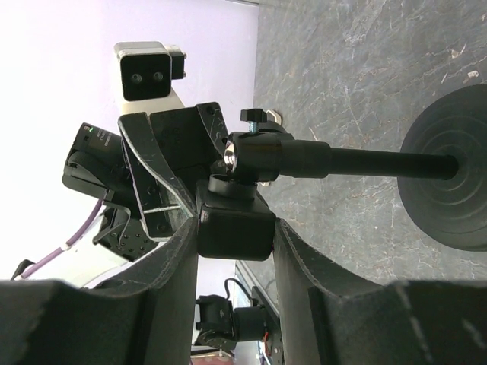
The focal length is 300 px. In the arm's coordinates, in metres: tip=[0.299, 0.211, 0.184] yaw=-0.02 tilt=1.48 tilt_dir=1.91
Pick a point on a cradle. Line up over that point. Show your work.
Cradle: at (234, 223)
Going straight down, the gripper lands at: (479, 234)
Offset right in the picture ≈ 0.012 m (measured parallel to the ground, though from here the point appears left of the landing spot)
Offset up in the picture ≈ -0.003 m
Picture right, in the arm's axes = (cos(yaw), sin(yaw)) = (cos(-0.02), sin(-0.02)) = (1.000, -0.020)
Picture up, in the arm's axes = (-sin(yaw), cos(yaw)) = (0.020, 1.000)
Move = offset right · picture right + offset up · picture up = 0.012 · (1.000, -0.020) + (-0.003) · (0.020, 1.000) = (0.012, -0.003) m
Goal = tip + move = (0.299, 0.211) + (0.012, -0.003) = (0.311, 0.208) m
Length of the move = √(0.012² + (-0.003)²) = 0.012 m
Lined up to begin with (within 0.02 m)? 0.012 < 0.02, so yes
